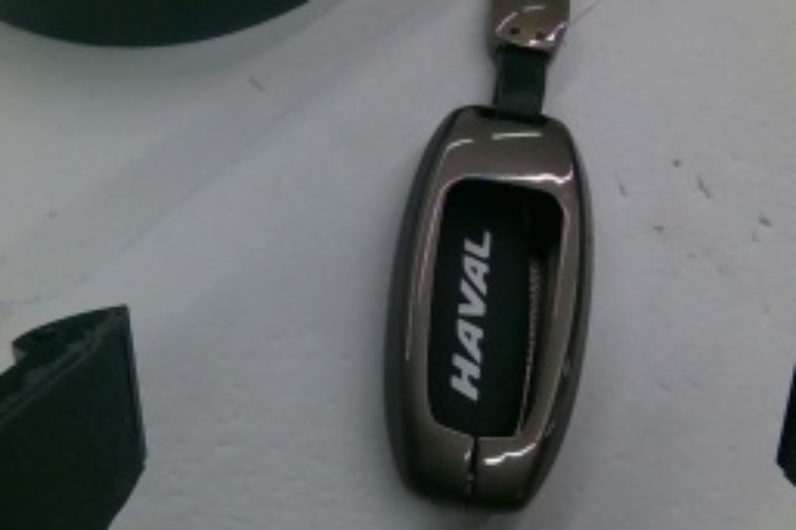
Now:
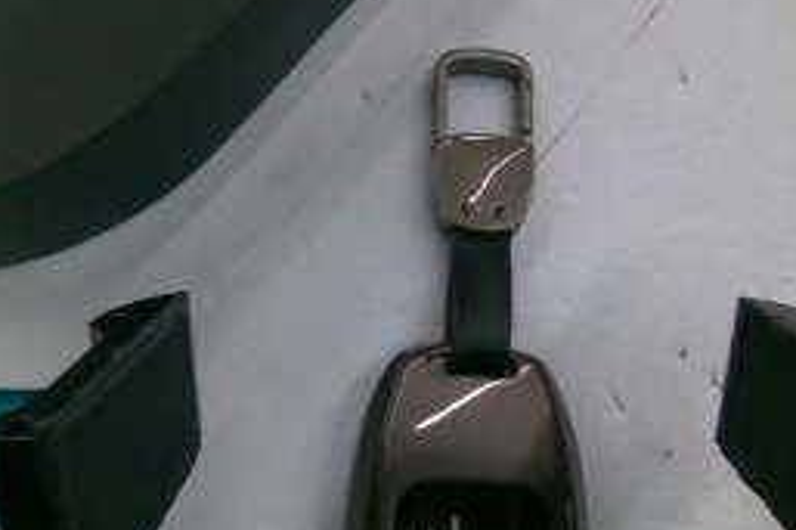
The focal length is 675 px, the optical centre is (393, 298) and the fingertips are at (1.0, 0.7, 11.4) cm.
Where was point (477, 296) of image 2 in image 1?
[517, 83]
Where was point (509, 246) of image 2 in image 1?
[545, 70]
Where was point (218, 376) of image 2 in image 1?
[309, 135]
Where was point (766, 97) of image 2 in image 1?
[754, 2]
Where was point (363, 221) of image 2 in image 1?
[433, 47]
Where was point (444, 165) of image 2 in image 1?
[498, 5]
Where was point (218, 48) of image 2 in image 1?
out of view
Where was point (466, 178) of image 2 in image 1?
[514, 11]
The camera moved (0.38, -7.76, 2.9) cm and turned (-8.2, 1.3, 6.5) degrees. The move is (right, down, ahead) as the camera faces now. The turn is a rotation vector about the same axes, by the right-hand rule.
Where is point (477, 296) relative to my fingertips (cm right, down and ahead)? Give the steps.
In image 1: (517, 83)
Lens distortion: small
With the camera's turn undone = (517, 83) rotated by (8.2, -1.3, -6.5) degrees = (476, -41)
Shift in y = -41 - 296 = -337 px
Pixels from centre = -41 - 298 = -339 px
Depth = (focal length * move down - pixels from centre * move ahead) / shift = (675 * (-7.76) - (-339) * 2.9) / (-337) = (-5238 - (-983.1)) / (-337) = -4254.9 / (-337) = 12.6 cm
Right of the camera = (x - centre x) * depth / focal length = (477 - 393) * 12.6 / 675 = 1.6 cm
Down from the camera = (y - centre y) * depth / focal length = (296 - 298) * 12.6 / 675 = 0.0 cm
From the fingertips = (right, down, depth) - fingertips = (1.6, 0.0, 12.6) - (1.0, 0.7, 11.4) = (0.6, -0.7, 1.2) cm
Would the fingertips close on that exact spot? maybe
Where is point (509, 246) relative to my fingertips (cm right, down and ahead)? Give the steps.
In image 1: (545, 70)
Lens distortion: small
With the camera's turn undone = (545, 70) rotated by (8.2, -1.3, -6.5) degrees = (504, -59)
Shift in y = -59 - 246 = -305 px
Pixels from centre = -59 - 298 = -357 px
Depth = (focal length * move down - pixels from centre * move ahead) / shift = (675 * (-7.76) - (-357) * 2.9) / (-305) = (-5238 - (-1035.3)) / (-305) = -4202.7 / (-305) = 13.8 cm
Right of the camera = (x - centre x) * depth / focal length = (509 - 393) * 13.8 / 675 = 2.4 cm
Down from the camera = (y - centre y) * depth / focal length = (246 - 298) * 13.8 / 675 = -1.1 cm
From the fingertips = (right, down, depth) - fingertips = (2.4, -1.1, 13.8) - (1.0, 0.7, 11.4) = (1.4, -1.8, 2.4) cm
Would the fingertips close on that exact spot? no
